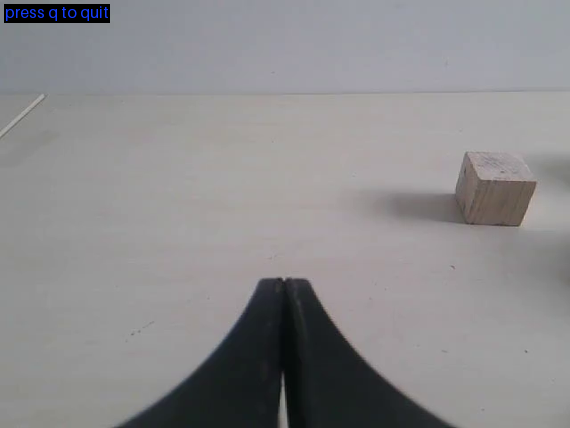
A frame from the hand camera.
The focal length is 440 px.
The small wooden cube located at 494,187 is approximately 0.072 meters in width.
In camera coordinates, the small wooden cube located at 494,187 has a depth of 0.386 meters.
